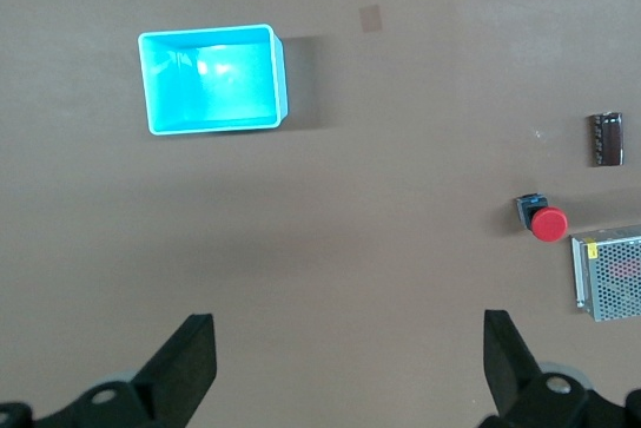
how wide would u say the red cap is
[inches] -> About 1.5 inches, judging by the image.
